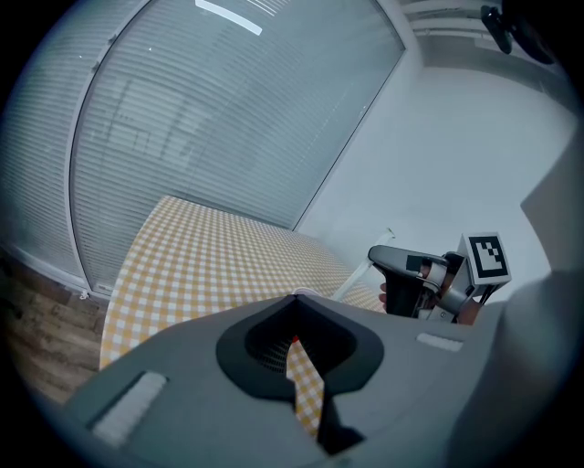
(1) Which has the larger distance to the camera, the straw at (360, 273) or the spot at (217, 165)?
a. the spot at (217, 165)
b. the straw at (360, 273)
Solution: a. the spot at (217, 165)
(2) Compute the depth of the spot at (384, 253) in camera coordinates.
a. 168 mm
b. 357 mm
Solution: a. 168 mm
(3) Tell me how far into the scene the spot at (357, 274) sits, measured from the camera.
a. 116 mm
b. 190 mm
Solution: b. 190 mm
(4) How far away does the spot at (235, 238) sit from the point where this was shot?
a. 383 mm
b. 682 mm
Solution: a. 383 mm
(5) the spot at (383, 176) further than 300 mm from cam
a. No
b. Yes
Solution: b. Yes
